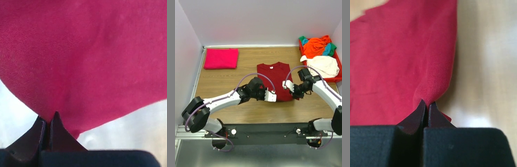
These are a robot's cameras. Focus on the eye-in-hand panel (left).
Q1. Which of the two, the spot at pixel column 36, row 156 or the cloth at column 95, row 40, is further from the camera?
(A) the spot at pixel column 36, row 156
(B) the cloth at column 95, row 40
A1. (B) the cloth at column 95, row 40

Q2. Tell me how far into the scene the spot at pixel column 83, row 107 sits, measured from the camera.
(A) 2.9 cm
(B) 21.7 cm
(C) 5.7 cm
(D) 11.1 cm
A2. (B) 21.7 cm

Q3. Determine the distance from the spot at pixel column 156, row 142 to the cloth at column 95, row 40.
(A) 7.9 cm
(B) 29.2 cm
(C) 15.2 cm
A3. (C) 15.2 cm

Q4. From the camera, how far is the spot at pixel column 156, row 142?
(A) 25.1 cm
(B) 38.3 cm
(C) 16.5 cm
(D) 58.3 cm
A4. (A) 25.1 cm

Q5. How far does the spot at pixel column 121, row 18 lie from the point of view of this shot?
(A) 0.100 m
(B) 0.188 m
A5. (B) 0.188 m

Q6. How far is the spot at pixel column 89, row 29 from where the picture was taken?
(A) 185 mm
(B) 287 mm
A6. (A) 185 mm

